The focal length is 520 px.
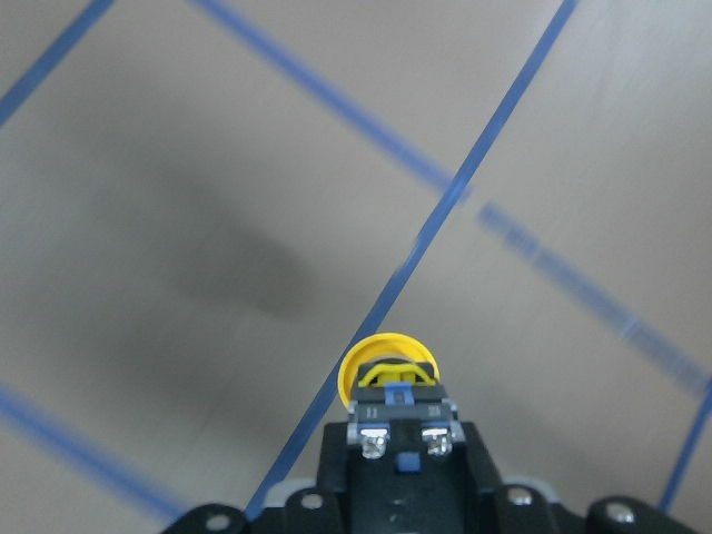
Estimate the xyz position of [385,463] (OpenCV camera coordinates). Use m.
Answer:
(0.007, 0.048, 0.128)

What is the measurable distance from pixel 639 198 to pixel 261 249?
261mm

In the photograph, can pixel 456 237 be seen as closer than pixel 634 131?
Yes

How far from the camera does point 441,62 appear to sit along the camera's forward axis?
13.32 inches

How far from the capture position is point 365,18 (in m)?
0.33

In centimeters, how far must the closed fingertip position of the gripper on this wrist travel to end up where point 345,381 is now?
4.1

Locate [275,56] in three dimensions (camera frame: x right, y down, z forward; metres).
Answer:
(-0.051, -0.131, 0.317)

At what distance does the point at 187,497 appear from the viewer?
280 millimetres

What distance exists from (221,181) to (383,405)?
0.663ft

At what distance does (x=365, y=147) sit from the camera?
0.32 metres

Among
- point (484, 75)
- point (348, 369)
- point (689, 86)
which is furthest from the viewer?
point (689, 86)

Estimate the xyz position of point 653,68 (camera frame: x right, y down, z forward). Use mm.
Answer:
(213, -145, 371)

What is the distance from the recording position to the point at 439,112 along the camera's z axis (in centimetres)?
33.5

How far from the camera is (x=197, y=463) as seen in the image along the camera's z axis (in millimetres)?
283

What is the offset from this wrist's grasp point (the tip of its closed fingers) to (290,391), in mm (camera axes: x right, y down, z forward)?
(-52, 13, 137)

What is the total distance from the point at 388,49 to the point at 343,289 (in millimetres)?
158

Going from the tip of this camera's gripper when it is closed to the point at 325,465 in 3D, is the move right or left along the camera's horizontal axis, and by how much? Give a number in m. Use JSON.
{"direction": "left", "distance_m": 0.021}

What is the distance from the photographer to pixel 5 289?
27.3 centimetres

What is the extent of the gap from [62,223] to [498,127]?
0.889 ft

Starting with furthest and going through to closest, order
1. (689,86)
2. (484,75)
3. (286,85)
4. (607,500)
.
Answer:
(689,86), (484,75), (286,85), (607,500)

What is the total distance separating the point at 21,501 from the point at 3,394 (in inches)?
2.18

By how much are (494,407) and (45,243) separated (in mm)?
277

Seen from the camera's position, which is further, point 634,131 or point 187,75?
point 634,131

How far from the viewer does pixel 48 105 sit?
0.944 feet

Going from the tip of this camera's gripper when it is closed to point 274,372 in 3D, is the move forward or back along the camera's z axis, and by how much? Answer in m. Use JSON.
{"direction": "forward", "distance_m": 0.137}

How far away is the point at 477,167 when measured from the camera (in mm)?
337

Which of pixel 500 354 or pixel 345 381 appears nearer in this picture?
pixel 345 381
